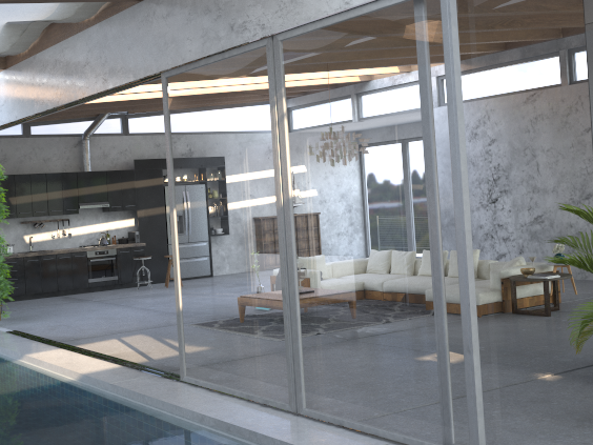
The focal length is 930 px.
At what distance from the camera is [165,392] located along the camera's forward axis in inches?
309

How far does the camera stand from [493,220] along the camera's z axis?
5.14 m

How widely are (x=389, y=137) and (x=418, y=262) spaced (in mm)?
787

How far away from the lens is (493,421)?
5253 mm

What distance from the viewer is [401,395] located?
5.77 metres

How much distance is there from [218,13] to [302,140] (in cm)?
150

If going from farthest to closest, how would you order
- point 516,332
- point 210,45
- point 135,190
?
point 135,190 → point 210,45 → point 516,332

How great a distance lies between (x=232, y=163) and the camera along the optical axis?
7.28m

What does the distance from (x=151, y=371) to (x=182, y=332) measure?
82 cm

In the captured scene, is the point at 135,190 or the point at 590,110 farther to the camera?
the point at 135,190

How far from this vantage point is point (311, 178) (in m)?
6.41

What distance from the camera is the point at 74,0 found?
8070 millimetres

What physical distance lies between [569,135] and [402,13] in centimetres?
138

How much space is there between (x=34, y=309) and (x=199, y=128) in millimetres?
8553

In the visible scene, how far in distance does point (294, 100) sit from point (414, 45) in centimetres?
129

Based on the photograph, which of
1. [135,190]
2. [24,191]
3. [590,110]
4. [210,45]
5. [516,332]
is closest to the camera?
[590,110]

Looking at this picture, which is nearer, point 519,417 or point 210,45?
point 519,417

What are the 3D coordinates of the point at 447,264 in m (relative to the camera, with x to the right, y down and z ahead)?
(0.86, 0.24, 5.35)

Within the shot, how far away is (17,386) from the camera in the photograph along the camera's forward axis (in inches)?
350

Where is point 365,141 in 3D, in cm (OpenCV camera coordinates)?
(44, -51, 589)

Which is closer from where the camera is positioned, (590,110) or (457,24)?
(590,110)

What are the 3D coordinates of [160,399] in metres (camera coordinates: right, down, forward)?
(-1.10, 1.43, 7.60)

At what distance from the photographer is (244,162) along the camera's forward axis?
7.14 meters
